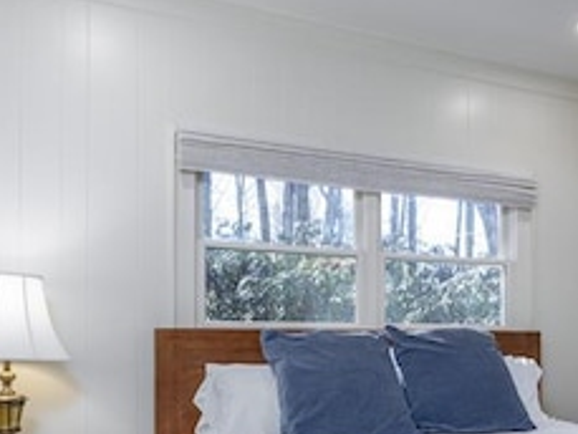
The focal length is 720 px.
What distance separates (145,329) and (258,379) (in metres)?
0.61

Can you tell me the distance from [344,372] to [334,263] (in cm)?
94

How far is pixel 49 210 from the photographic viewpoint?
3378mm

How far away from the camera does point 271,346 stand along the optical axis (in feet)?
10.3

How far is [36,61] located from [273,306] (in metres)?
1.44

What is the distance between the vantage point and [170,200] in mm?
3535

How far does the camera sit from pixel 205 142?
3.57m

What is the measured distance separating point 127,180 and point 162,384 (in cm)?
93

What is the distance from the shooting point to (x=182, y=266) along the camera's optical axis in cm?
352

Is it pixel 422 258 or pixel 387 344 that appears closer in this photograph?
pixel 387 344

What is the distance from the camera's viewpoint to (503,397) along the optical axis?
3.04m

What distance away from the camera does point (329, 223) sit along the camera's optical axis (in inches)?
150

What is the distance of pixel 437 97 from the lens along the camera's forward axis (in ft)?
13.2

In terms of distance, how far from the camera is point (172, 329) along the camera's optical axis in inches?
133

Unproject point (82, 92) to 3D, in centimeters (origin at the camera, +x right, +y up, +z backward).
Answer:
(-85, 50, -351)

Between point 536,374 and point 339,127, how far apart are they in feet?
5.30

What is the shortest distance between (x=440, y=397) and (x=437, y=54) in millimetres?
1969

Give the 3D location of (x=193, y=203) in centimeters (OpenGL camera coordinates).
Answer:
(-42, 4, -359)

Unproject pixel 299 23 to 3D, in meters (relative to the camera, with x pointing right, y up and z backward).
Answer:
(0.09, 0.92, -3.85)
